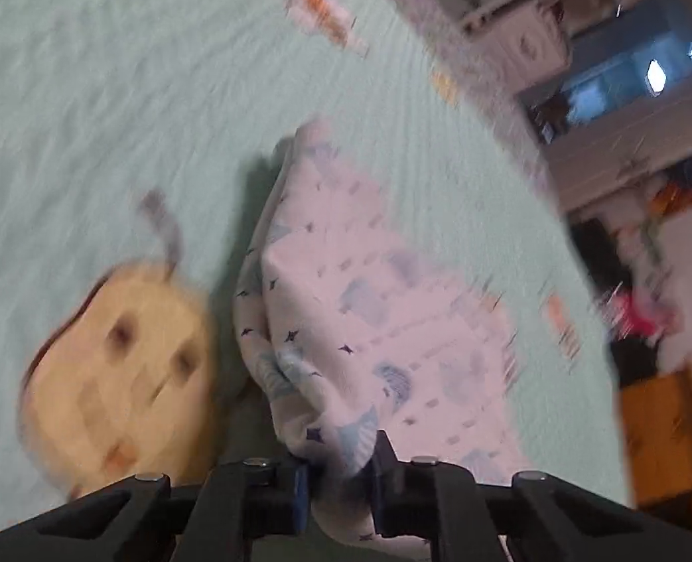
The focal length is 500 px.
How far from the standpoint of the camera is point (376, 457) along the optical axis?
118mm

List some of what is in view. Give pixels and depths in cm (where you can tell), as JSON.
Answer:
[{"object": "mint-green quilted bedspread", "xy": [16, 105], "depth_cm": 16.2}, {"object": "white garment", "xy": [374, 324]}]

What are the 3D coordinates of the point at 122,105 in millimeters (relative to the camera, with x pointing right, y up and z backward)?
(-106, 86, -211)

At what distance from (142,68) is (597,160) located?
308.4 centimetres

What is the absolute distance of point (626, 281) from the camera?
72.59 inches

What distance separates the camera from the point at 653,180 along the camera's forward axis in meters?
2.490

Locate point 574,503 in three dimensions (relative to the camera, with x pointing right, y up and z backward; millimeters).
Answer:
(44, -41, -80)

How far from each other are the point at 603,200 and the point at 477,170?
238.5cm

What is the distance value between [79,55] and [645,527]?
275 mm

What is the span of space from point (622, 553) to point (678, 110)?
3.365 m

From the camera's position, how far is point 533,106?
4.475 metres

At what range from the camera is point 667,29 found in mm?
2720

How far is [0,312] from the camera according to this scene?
12.9 centimetres

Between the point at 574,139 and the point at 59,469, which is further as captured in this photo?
the point at 574,139

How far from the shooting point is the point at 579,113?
4348 millimetres

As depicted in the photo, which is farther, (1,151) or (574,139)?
(574,139)

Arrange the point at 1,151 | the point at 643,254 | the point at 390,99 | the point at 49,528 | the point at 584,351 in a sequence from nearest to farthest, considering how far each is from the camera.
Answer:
the point at 49,528 < the point at 1,151 < the point at 390,99 < the point at 584,351 < the point at 643,254

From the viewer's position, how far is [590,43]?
12.192 feet
